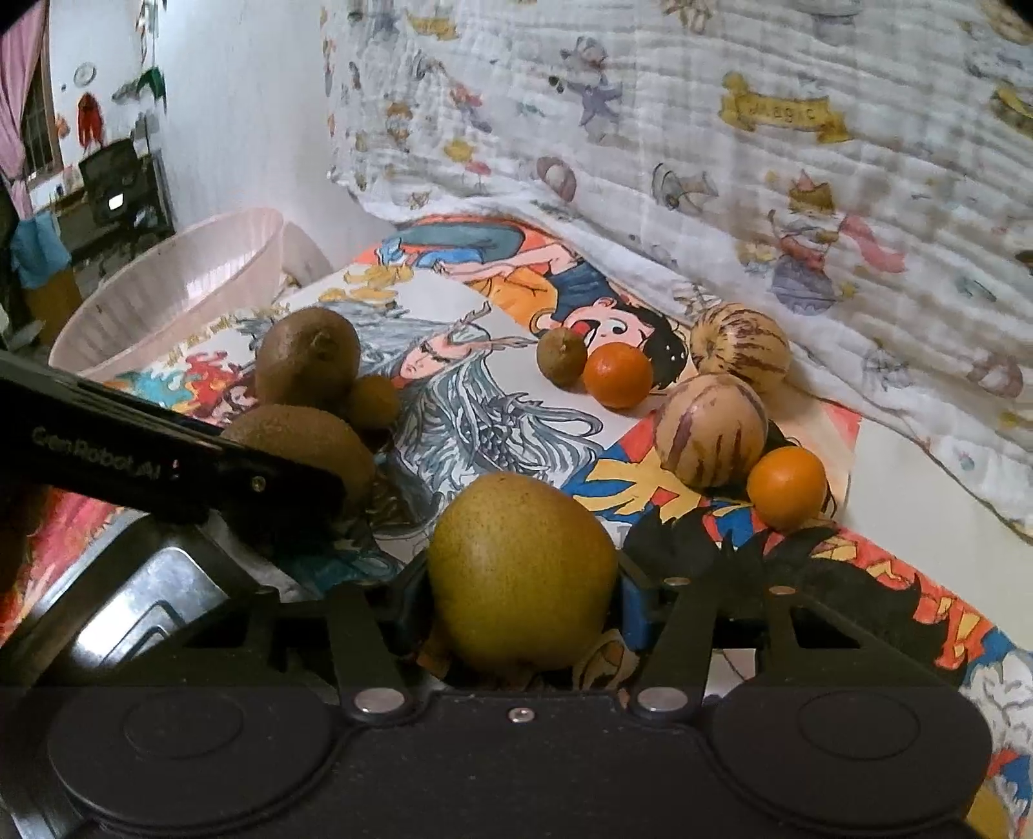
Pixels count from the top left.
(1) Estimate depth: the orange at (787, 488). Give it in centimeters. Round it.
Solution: Somewhere near 17 cm.
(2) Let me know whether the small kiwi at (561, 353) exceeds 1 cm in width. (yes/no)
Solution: yes
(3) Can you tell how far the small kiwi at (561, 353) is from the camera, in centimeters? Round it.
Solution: Depth: 24 cm.
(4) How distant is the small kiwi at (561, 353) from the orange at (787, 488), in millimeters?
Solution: approx 127 mm
